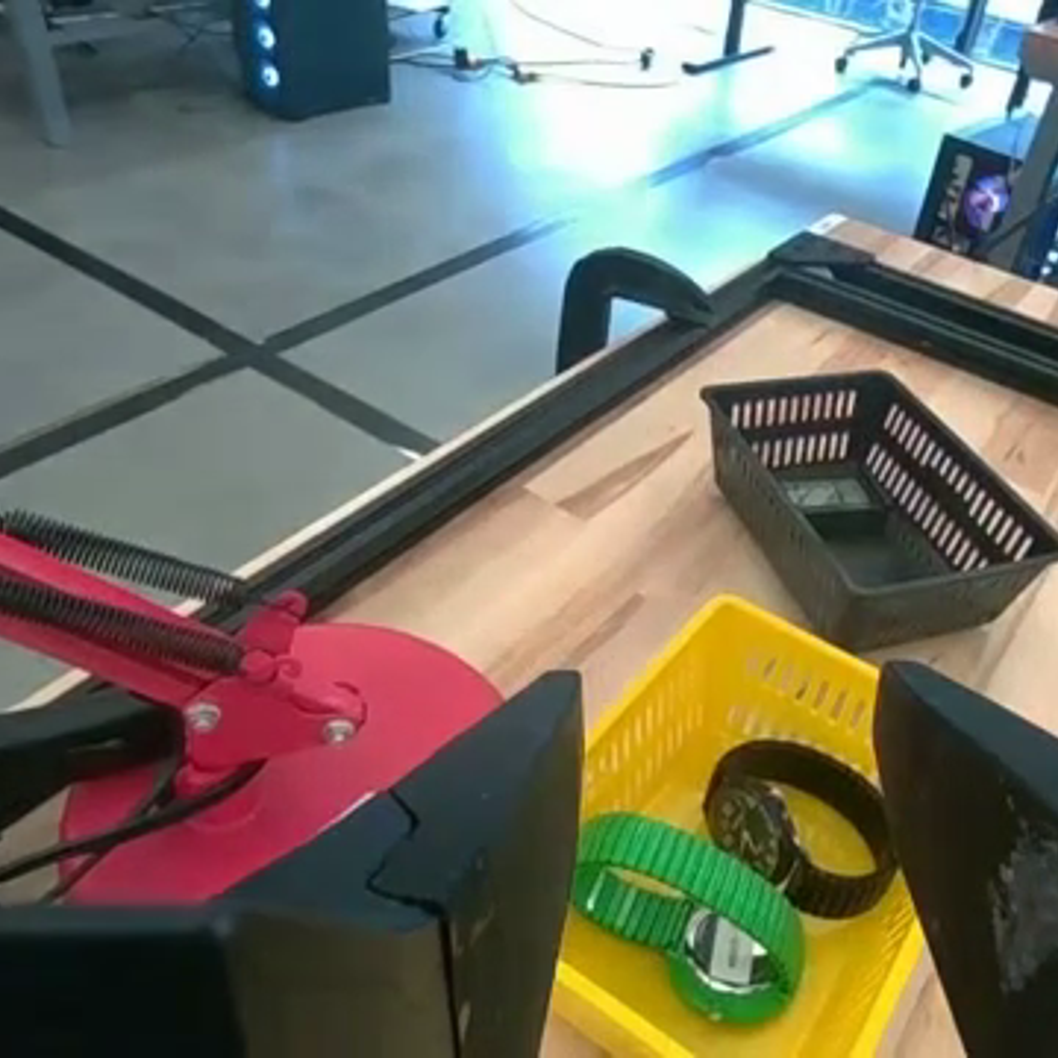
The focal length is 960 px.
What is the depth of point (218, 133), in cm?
312.5
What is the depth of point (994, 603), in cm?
42.0
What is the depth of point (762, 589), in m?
0.445
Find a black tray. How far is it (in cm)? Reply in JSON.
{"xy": [886, 504], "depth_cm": 49.5}
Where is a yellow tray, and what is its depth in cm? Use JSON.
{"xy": [742, 721], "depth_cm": 36.3}
